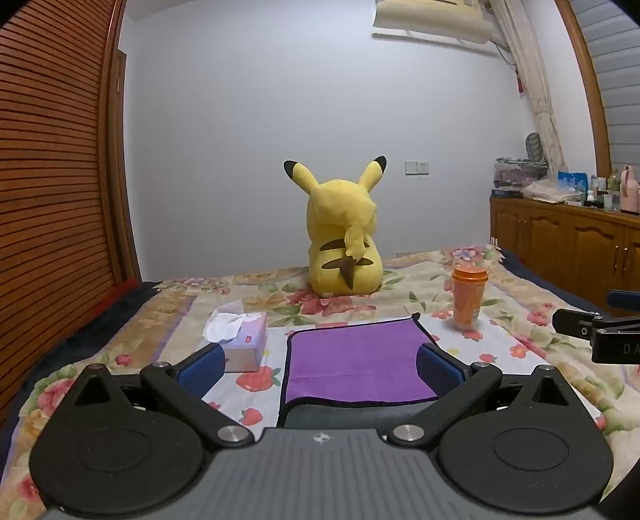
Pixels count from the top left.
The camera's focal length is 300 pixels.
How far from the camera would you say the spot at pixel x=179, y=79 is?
The spot at pixel x=179, y=79 appears at a camera distance of 1.466 metres.

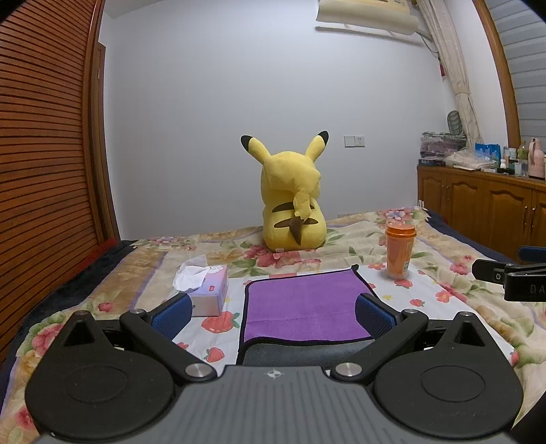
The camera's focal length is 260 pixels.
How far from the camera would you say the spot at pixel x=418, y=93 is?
The spot at pixel x=418, y=93 appears at a camera distance of 1.658 metres.

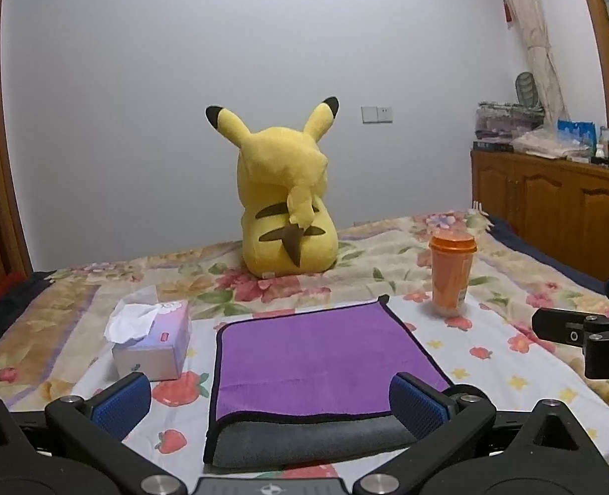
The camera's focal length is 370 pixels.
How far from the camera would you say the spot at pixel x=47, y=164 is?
The spot at pixel x=47, y=164 appears at a camera distance of 1.525 metres.

